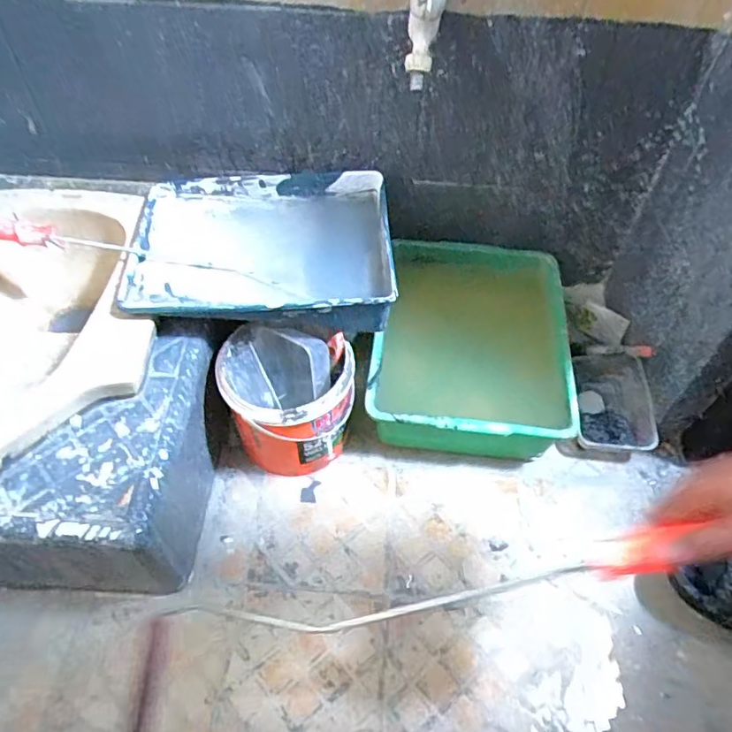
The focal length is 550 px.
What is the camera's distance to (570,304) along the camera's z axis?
3.431 feet

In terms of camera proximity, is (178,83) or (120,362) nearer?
(120,362)

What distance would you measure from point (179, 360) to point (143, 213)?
0.825 ft

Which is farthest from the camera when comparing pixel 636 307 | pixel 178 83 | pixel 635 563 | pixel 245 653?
pixel 636 307

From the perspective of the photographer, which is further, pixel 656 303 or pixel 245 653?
pixel 656 303

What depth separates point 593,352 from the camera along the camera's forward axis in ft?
3.05

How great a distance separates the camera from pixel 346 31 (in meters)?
0.76

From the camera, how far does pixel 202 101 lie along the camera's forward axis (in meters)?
0.85

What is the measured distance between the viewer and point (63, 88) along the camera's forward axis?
2.789 feet

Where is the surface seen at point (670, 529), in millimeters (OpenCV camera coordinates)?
(227, 121, 412)

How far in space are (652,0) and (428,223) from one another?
0.44 meters

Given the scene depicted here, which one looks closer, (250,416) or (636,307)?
(250,416)

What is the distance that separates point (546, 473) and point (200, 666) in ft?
1.87

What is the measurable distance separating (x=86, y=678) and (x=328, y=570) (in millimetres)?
327

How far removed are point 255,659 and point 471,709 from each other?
277 millimetres

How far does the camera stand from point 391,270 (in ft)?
2.44

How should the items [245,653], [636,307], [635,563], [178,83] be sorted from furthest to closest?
[636,307] → [178,83] → [245,653] → [635,563]

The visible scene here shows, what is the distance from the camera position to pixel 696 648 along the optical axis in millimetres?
721

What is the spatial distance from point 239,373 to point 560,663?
57.0 centimetres

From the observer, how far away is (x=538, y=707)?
686mm

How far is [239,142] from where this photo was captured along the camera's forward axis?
2.965 feet

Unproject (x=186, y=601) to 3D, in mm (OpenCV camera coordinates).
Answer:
(-243, 318, 747)

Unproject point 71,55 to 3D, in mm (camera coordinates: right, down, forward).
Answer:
(-428, -451, 804)
